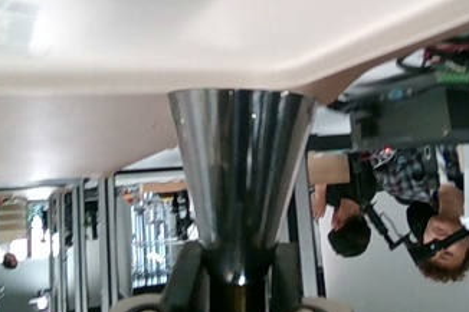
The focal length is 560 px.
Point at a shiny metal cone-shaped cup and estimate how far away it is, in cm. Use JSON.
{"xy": [242, 137], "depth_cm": 12.9}
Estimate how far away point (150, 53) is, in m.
0.307
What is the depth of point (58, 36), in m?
0.258
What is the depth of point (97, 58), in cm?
30.3
